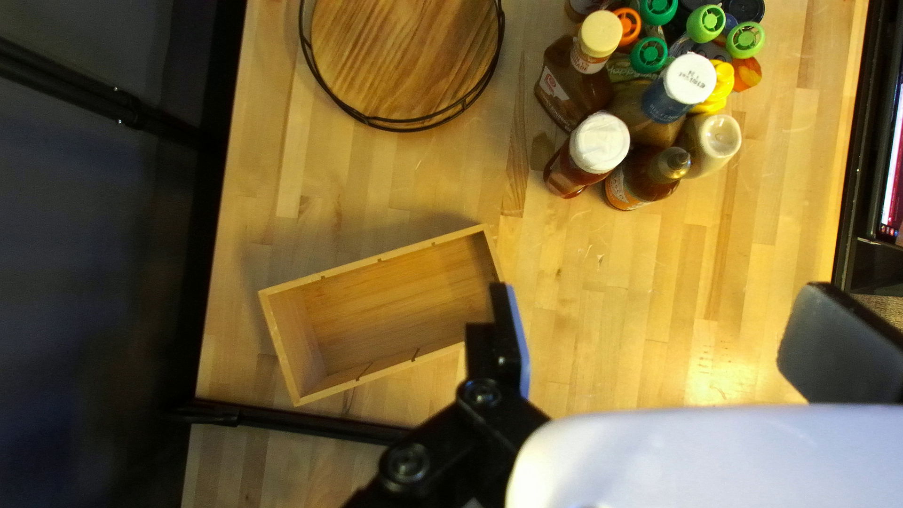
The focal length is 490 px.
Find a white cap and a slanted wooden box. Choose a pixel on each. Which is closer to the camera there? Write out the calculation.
White cap: at (600, 136), depth ≈ 46.5 cm
Slanted wooden box: at (368, 316), depth ≈ 61.4 cm
Compare the depths: 46.5 < 61.4
Answer: white cap
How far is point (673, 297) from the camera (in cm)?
60.9
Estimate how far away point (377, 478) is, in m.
0.094
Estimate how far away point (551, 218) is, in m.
0.614
